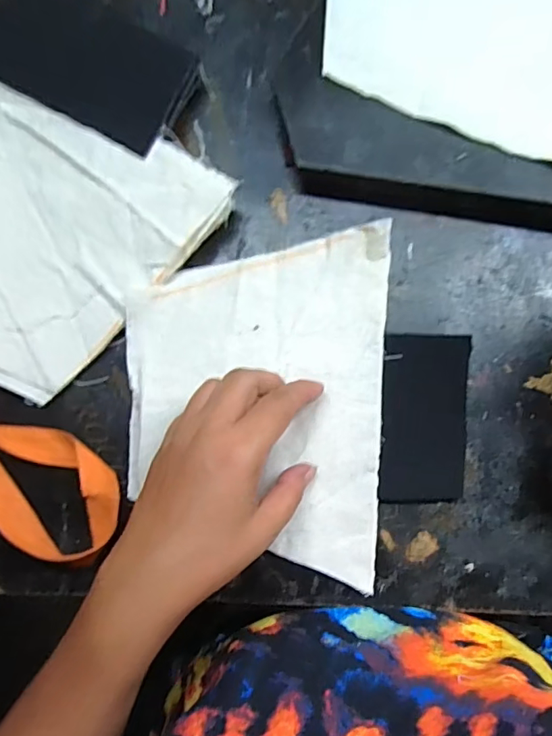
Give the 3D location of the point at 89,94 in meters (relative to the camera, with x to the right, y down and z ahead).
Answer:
(-0.107, -0.151, 0.365)

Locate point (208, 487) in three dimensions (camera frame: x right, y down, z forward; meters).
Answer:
(-0.033, 0.063, 0.255)

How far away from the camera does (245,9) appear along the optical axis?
0.385m

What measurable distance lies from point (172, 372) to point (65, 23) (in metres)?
0.213

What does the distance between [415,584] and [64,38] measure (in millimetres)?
398

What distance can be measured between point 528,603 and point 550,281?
0.704 feet

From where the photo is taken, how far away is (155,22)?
0.383 meters

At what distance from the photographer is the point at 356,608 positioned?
0.306 metres

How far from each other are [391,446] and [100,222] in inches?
8.89

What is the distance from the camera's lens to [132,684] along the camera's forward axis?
0.823 ft

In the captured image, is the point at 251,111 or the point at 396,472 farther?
the point at 251,111

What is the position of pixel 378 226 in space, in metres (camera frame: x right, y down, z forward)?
(0.065, -0.078, 0.335)

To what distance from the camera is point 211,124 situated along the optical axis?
375 millimetres

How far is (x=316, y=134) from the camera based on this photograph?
0.347m

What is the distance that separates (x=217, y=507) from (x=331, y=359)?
131 millimetres

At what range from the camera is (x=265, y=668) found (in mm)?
251

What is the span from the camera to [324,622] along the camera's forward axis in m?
0.296

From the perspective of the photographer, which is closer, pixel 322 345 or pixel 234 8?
pixel 322 345

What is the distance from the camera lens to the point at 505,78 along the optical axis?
34.1cm

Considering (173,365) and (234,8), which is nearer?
(173,365)

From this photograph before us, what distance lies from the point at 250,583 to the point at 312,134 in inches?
11.01
